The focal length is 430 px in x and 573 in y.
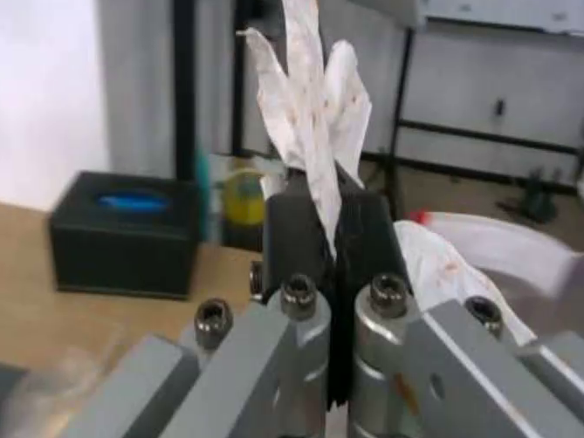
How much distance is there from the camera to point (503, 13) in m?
2.452

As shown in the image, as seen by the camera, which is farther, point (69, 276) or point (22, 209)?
point (22, 209)

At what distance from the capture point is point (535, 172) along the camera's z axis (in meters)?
2.863

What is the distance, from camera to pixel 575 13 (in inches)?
95.08

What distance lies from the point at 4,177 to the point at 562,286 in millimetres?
851

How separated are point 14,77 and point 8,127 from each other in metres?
0.076

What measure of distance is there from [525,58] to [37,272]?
2913mm

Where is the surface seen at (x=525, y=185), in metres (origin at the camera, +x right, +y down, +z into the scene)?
(1.569, -0.174, 2.886)

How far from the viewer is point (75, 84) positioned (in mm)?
672

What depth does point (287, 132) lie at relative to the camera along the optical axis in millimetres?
142

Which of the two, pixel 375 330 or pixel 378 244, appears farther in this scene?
pixel 378 244

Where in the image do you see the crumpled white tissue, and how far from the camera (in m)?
[313,98], 0.129 m

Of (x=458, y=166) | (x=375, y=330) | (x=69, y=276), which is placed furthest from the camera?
(x=458, y=166)

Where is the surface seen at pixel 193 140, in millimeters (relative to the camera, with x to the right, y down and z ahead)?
(-195, -117, 831)

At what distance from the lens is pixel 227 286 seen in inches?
26.79

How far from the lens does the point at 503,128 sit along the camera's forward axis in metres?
2.901

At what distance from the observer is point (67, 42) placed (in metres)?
0.647

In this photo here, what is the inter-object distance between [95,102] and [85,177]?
9.4 centimetres
